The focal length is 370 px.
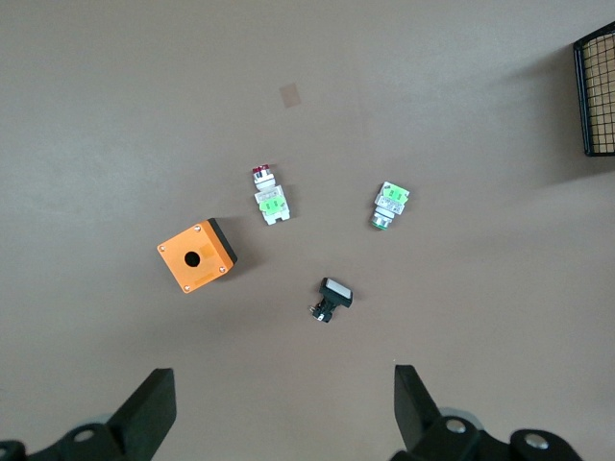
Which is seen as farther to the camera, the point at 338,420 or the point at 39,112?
the point at 338,420

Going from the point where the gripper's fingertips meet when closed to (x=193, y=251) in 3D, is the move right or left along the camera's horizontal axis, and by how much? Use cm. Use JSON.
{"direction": "left", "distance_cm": 14.7}

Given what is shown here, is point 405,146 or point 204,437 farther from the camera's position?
point 204,437

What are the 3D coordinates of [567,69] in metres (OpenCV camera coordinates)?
(0.351, -0.225, 0.504)

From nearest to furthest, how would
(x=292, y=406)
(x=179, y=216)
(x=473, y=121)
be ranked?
(x=473, y=121) < (x=179, y=216) < (x=292, y=406)

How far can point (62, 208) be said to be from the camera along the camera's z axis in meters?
0.561

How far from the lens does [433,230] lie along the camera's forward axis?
55.0 cm

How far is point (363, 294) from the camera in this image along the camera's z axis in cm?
57.1

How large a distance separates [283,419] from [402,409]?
0.543m

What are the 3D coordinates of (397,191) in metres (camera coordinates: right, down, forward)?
(0.120, -0.059, 0.514)

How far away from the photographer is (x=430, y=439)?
0.100 m

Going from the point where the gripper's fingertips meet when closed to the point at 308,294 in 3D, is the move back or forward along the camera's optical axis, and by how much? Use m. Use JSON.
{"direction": "forward", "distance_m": 0.410}

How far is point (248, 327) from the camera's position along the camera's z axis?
0.587 meters

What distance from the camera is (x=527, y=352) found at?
0.581m

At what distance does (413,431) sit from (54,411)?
728 millimetres

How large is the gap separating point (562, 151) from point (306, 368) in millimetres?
500

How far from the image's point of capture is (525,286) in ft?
1.841

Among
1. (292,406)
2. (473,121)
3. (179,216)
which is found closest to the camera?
(473,121)

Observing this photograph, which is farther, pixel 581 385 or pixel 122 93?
pixel 581 385

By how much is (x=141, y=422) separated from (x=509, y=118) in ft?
1.855

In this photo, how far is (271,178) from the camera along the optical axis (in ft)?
1.709

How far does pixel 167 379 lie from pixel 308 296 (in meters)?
0.436

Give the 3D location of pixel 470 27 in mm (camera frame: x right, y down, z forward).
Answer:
(216, -280, 498)

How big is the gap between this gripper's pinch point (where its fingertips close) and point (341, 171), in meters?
0.408

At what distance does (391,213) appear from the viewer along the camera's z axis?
0.521 m

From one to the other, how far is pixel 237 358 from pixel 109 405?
0.788 feet

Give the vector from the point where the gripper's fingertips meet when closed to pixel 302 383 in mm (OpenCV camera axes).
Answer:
(-3, 180, 438)
